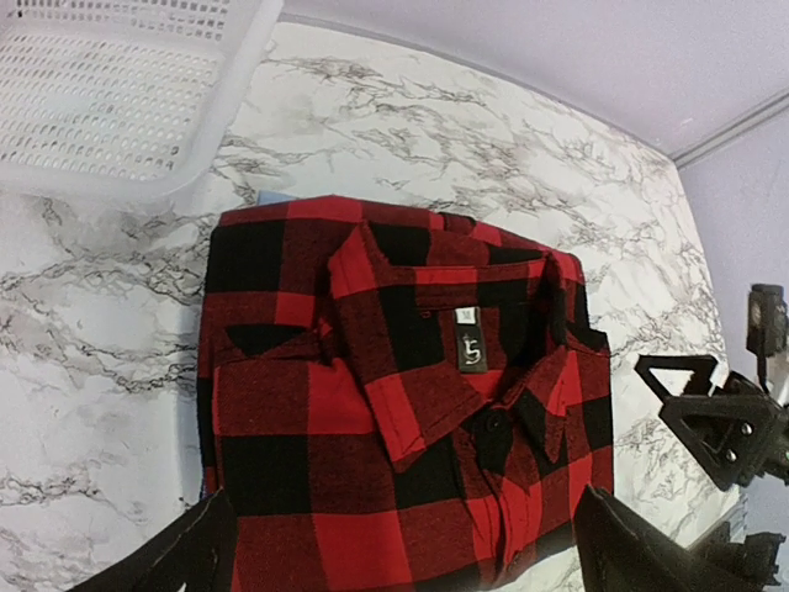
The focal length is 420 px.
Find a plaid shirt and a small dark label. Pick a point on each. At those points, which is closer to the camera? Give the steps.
Plaid shirt: at (376, 468), depth ≈ 17.0 cm
Small dark label: at (472, 358), depth ≈ 21.8 cm
Compare the depths: 17.0 < 21.8
Answer: plaid shirt
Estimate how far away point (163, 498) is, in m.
0.237
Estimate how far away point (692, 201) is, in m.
0.717
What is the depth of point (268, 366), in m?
0.164
